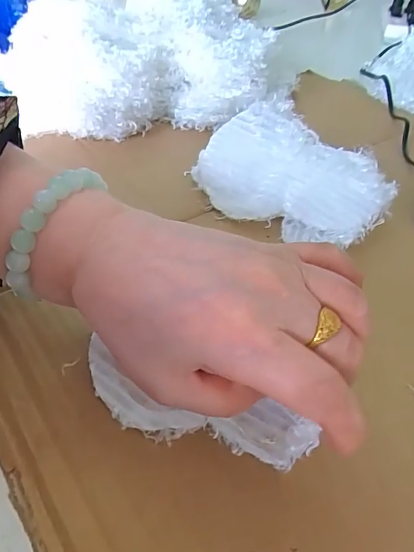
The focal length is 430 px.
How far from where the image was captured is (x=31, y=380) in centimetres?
22.2

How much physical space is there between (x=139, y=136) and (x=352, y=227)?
0.784ft

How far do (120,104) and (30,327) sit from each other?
245mm

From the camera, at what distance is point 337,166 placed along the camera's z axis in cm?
31.6

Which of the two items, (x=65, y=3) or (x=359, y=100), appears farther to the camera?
(x=359, y=100)

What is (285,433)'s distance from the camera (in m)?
0.20

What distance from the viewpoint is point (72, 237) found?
0.18 meters

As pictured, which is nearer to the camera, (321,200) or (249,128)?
(321,200)

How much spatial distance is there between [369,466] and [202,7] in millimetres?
526

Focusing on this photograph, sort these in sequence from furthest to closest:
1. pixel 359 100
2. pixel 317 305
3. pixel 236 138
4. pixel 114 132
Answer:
pixel 359 100, pixel 114 132, pixel 236 138, pixel 317 305

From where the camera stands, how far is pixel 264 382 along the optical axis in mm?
148

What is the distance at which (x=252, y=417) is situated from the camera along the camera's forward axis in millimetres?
210

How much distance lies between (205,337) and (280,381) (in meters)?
0.03

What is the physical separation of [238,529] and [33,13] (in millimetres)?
527

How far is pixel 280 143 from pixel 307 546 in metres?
0.27

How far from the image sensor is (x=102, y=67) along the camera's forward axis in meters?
0.40

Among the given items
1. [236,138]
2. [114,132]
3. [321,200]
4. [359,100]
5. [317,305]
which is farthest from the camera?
[359,100]

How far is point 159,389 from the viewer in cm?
17.1

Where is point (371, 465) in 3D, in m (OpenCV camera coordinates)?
(0.076, 0.088, 0.197)

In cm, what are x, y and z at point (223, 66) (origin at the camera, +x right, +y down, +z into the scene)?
(1.7, -21.6, 44.2)

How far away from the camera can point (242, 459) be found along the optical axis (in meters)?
0.20

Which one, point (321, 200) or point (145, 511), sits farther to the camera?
point (321, 200)

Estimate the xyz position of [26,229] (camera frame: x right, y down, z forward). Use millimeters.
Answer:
(-76, -19, 180)
